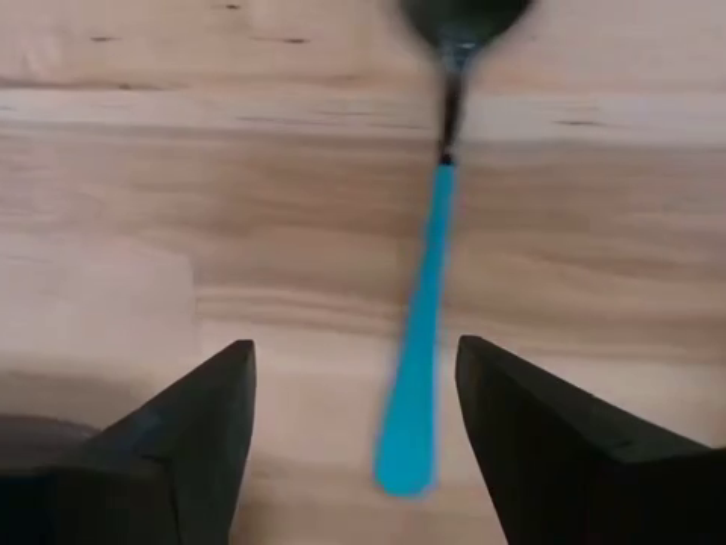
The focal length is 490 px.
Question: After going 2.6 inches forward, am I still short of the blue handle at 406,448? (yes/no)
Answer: no

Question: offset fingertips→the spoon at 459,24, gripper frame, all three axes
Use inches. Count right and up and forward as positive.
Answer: [1.1, 2.8, 1.8]

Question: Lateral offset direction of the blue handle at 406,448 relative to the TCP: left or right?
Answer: right

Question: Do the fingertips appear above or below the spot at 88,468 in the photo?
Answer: above

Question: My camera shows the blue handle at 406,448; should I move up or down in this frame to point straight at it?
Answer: down

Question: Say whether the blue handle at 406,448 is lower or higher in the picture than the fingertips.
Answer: lower

